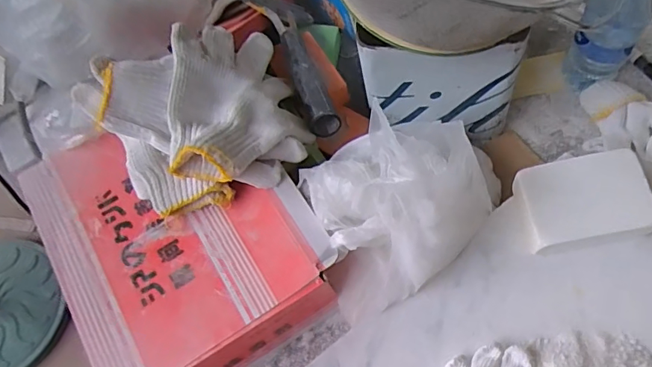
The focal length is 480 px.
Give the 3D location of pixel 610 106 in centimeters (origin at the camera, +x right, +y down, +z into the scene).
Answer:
(30.5, -8.3, 48.6)

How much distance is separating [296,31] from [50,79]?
0.849 ft

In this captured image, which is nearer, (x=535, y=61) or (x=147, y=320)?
(x=147, y=320)

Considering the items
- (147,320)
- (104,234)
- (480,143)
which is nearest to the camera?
(147,320)

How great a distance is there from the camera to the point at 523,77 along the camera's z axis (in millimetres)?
555

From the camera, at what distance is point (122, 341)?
0.401m

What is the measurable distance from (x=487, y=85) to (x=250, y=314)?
296 mm

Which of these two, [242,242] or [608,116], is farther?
[608,116]

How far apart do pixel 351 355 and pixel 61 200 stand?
0.290m

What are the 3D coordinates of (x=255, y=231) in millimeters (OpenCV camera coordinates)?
(-57, 41, 417)

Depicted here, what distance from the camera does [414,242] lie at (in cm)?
38.0

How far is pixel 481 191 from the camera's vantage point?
40.2 centimetres

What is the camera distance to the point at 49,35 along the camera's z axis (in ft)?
1.714

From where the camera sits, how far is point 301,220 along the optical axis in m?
0.411

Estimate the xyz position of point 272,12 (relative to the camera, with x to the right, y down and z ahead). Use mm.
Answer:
(-56, -188, 559)

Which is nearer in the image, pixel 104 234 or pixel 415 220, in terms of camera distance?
pixel 415 220

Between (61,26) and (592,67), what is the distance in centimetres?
53.3

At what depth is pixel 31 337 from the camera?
1.307 m

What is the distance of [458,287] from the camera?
0.423m

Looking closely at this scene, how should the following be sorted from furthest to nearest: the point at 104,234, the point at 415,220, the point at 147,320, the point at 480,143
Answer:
the point at 480,143 → the point at 104,234 → the point at 147,320 → the point at 415,220

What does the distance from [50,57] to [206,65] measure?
0.627 ft

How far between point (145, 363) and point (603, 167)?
41.4 cm

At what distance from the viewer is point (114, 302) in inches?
16.51
